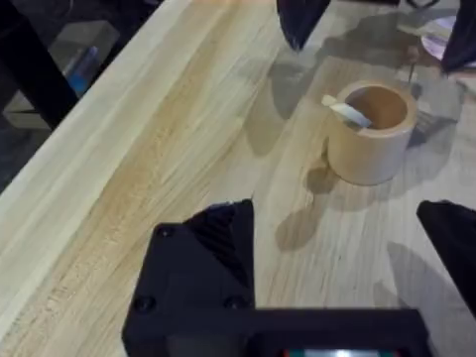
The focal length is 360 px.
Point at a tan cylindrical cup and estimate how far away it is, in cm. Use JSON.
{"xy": [367, 149], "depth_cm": 25.3}
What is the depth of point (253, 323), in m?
0.098
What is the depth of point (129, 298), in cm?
25.1
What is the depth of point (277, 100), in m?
0.349
